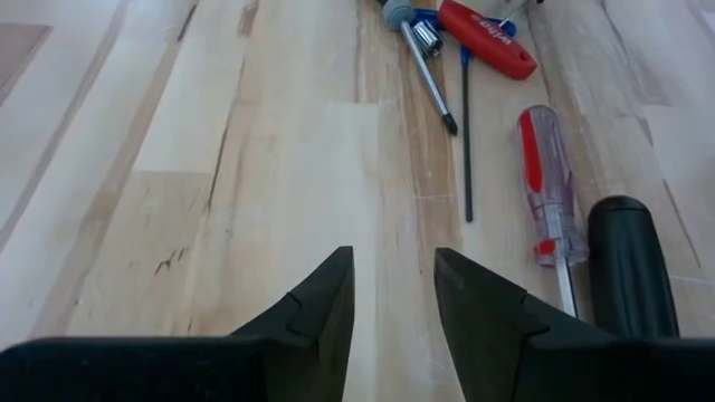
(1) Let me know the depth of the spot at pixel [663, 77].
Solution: 257 millimeters
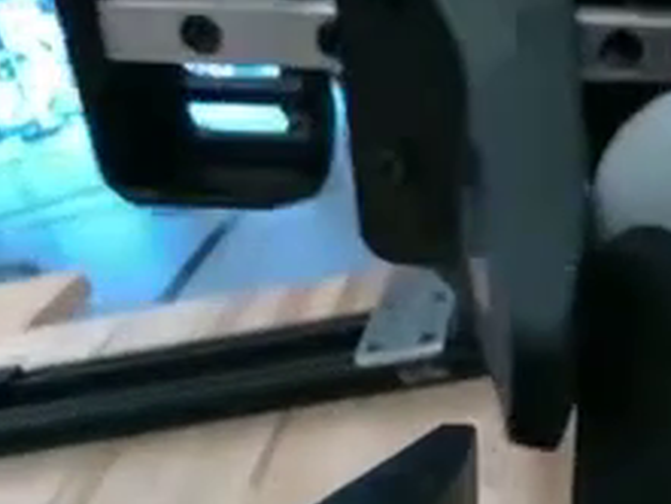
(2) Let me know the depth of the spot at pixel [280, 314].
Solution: 692 millimeters
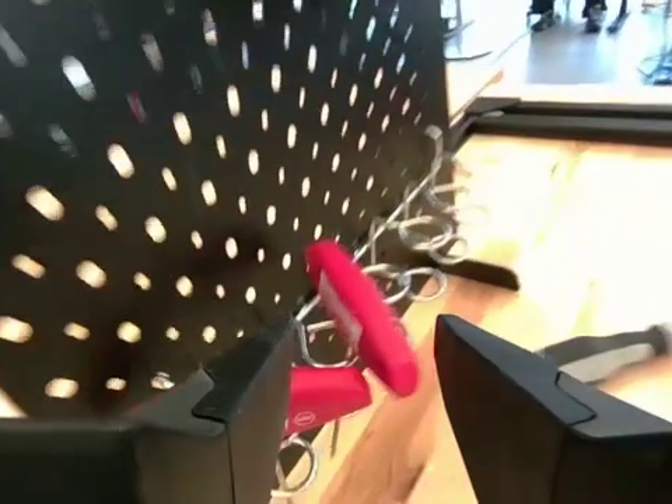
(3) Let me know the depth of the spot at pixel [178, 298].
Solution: 166 millimeters
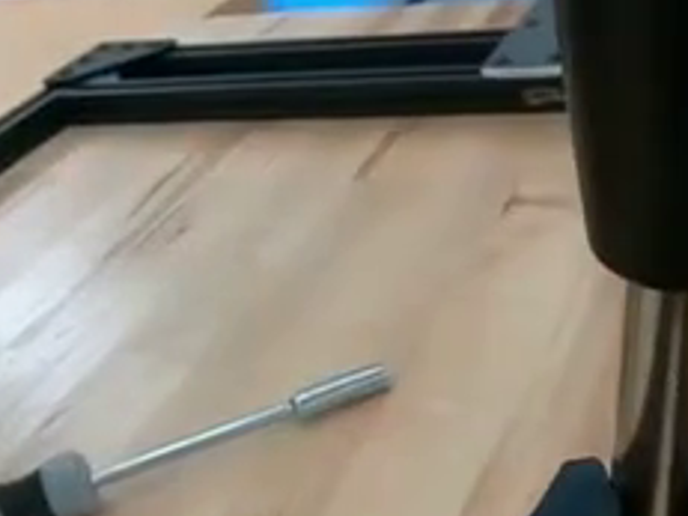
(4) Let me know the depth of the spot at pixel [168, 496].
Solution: 334 millimeters
